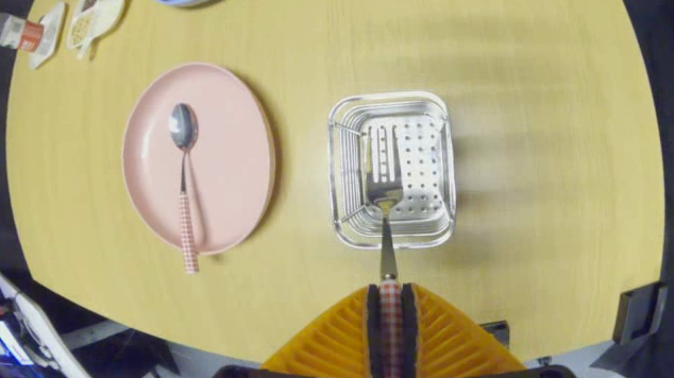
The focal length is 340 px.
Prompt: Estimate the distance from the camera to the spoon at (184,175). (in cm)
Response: 34.4

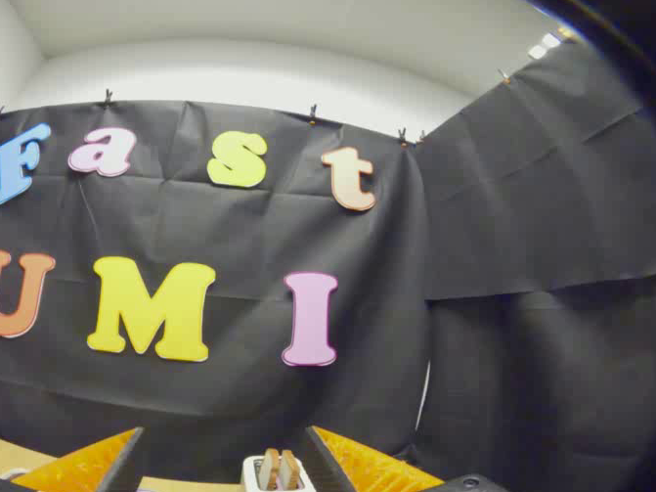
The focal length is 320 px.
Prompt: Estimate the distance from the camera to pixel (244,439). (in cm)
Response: 69.4

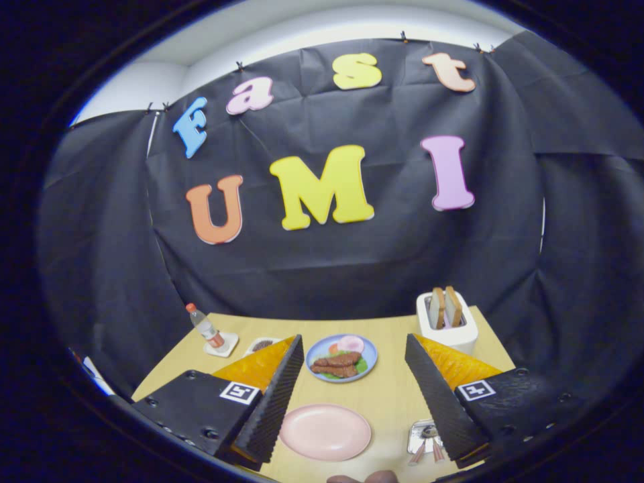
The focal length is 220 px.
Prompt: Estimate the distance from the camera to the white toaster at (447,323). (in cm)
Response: 40.6

